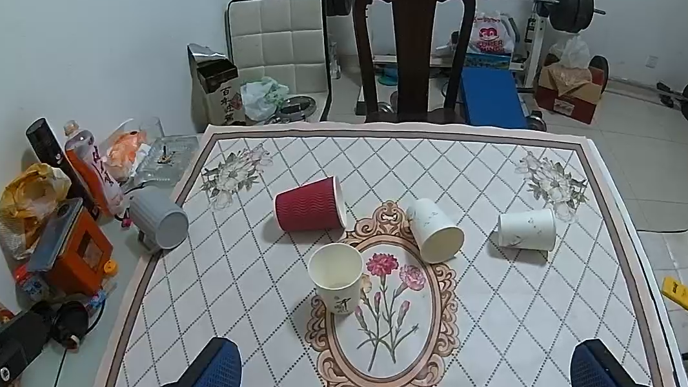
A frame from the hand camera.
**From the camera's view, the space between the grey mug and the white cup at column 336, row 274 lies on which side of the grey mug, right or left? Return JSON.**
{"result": "right"}

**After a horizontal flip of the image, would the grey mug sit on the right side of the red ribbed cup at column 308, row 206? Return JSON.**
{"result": "yes"}

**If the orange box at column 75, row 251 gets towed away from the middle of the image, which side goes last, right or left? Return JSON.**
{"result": "right"}

